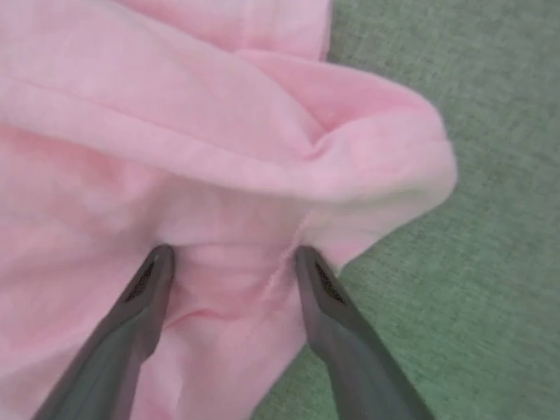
Estimate, in the real 3D scene, the distance from the surface at (253, 49) to the surface at (383, 271). (in cm)
7.7 centimeters
What's the camera's distance to the surface at (518, 398)? (in cm)
10.6 centimeters
Is it more than 5.6 centimeters from the camera to the surface at (478, 318)? (Y/N)
Y
What's the length of the vector from the surface at (478, 318) to the surface at (518, 398)? (in cm)
2.7 centimeters
Tell me how far into the scene the surface at (271, 407) sits, measured from the camera. (in cm)
11.0 centimeters
Depth of the surface at (247, 275) from the viewer? (in cm)
10.2 centimeters
Tell me the distance between the surface at (271, 407) and the surface at (247, 275). (in cm)
4.5 centimeters
